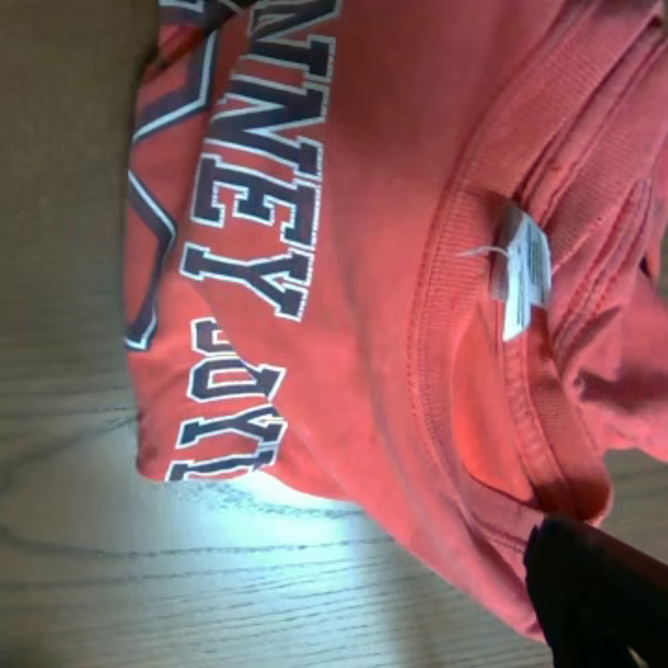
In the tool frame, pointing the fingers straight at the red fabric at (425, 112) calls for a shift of 5 centimetres to the right and 5 centimetres up.
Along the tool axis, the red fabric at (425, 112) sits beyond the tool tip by 12 centimetres.
